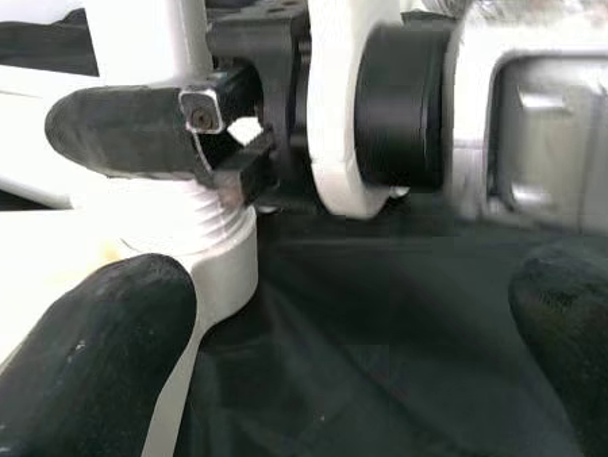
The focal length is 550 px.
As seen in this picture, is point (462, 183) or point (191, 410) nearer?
point (462, 183)

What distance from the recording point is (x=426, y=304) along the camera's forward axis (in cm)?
22.2

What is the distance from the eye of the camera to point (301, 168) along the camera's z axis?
14.0 cm

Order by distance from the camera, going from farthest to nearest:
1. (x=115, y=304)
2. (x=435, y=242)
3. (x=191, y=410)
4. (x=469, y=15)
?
(x=435, y=242) > (x=191, y=410) > (x=469, y=15) > (x=115, y=304)

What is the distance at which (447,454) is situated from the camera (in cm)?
17.1

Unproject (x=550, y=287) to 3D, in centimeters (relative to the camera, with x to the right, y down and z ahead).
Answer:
(4.0, 0.9, 8.7)

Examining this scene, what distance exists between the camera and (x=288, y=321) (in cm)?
21.8

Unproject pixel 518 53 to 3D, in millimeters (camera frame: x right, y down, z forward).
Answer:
(45, -37, 115)

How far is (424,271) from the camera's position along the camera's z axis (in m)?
0.239

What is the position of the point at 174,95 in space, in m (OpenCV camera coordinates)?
(-0.032, -0.033, 0.135)

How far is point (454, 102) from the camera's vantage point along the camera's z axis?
0.395 ft

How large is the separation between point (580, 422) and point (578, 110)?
6.5cm

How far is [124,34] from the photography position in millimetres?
153

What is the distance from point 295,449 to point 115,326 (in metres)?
0.116

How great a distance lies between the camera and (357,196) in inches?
5.35

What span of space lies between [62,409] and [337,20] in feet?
0.317

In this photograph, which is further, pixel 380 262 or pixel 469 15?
pixel 380 262

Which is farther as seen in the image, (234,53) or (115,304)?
(234,53)

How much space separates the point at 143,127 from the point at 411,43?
2.77 inches

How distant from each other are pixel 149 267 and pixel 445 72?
77 mm

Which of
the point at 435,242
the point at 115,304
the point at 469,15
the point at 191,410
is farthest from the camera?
the point at 435,242

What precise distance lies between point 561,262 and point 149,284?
0.065 meters

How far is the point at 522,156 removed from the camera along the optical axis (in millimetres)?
122
